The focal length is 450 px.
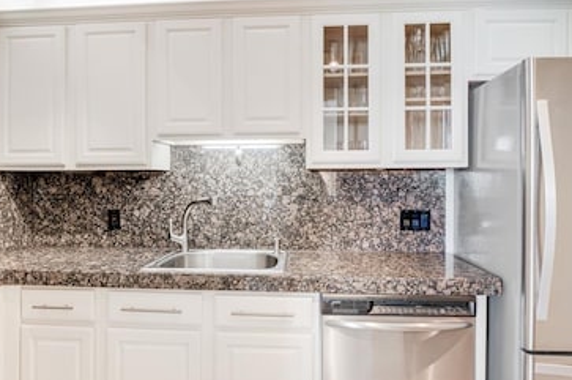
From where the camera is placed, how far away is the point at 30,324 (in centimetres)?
205

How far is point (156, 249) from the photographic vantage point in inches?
105

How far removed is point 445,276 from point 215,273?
997mm

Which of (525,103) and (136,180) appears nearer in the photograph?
(525,103)

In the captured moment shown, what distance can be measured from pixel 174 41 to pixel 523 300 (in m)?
2.03

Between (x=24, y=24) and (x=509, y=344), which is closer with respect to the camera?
(x=509, y=344)

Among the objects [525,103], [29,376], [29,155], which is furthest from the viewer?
[29,155]

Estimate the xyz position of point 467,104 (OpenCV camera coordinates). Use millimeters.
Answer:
(917, -433, 2305)

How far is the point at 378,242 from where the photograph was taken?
2.61 m

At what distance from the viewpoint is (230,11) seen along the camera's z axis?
2.34 m

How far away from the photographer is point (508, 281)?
6.07 feet

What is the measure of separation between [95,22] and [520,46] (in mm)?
2213

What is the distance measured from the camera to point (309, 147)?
2338mm

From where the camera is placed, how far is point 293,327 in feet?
6.47

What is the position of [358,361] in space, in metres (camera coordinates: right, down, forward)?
(0.31, 0.73, 1.93)

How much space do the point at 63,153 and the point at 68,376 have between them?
44.6 inches

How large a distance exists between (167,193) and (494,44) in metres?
1.96

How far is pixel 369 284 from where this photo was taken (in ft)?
6.28

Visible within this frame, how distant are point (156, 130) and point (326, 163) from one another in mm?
917

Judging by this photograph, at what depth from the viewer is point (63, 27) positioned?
2.40m

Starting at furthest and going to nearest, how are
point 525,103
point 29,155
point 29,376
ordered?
point 29,155
point 29,376
point 525,103

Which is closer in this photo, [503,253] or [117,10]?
[503,253]

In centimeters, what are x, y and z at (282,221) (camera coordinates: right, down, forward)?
(-2, 18, 265)
